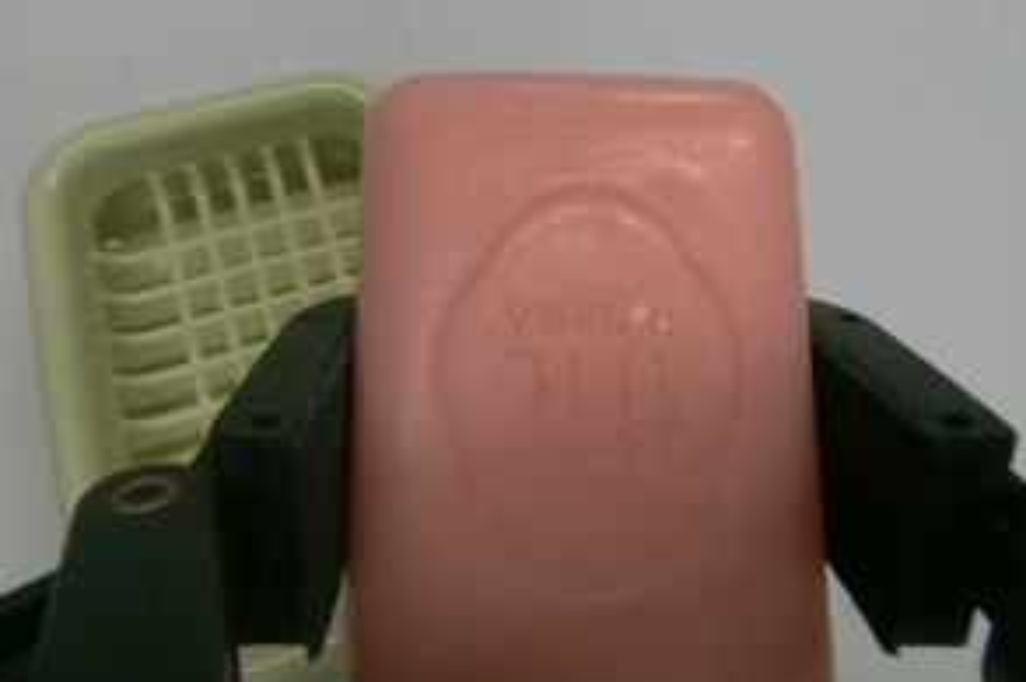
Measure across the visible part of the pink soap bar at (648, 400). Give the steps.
True size ~ 4.9 cm
Edges: (355, 400), (810, 400)
Size in pixels = 810 - 355 = 455 px
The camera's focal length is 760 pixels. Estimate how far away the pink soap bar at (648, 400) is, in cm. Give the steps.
Distance from the camera = focal length * true size / size in pixels = 760 * 4.9 / 455 = 8.2 cm
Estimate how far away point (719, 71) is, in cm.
22.0
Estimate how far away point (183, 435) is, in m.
0.158
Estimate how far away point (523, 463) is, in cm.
7.7
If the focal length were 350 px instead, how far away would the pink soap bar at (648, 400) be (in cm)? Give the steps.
Distance from the camera = focal length * true size / size in pixels = 350 * 4.9 / 455 = 3.8 cm
